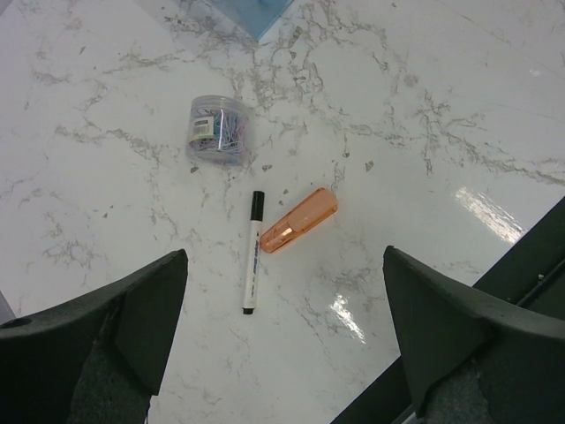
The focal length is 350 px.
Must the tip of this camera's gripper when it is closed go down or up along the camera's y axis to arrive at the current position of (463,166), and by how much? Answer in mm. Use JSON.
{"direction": "up", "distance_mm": 61}

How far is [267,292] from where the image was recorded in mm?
344

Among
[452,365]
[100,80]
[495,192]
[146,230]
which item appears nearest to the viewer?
[452,365]

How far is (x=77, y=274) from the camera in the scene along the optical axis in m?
0.407

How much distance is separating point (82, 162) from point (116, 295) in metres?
0.405

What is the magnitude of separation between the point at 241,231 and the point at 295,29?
0.749 feet

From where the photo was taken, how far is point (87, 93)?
0.443m

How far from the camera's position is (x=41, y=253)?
0.426m

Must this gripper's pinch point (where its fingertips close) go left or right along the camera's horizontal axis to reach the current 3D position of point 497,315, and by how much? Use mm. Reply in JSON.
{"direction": "right", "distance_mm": 49}

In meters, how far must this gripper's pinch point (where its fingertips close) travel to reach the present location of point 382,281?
0.195

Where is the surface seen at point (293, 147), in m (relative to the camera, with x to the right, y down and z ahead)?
(0.006, -0.068, 0.358)

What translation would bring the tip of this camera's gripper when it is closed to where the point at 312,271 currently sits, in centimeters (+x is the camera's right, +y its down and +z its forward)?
(2.6, 3.8, 18.5)

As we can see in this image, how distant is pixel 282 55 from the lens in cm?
37.7

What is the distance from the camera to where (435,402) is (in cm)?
9.7

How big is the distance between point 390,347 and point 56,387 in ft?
0.950

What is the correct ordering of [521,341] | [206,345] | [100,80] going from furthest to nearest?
[100,80] > [206,345] > [521,341]

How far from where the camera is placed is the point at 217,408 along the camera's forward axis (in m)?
0.340

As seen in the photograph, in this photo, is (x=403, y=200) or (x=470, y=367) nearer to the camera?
(x=470, y=367)

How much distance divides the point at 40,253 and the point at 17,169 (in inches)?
4.90

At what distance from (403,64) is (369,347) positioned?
10.74 inches

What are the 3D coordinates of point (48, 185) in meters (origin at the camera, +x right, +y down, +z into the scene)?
(-0.307, -0.035, 0.439)

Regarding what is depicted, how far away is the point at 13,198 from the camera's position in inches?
17.77

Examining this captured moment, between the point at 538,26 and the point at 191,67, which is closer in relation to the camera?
the point at 538,26

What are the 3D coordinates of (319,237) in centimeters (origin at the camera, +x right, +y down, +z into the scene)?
(3.1, 2.3, 33.8)

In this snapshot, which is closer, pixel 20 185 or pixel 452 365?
pixel 452 365

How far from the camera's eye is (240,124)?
338 millimetres

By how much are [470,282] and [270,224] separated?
7.48 inches
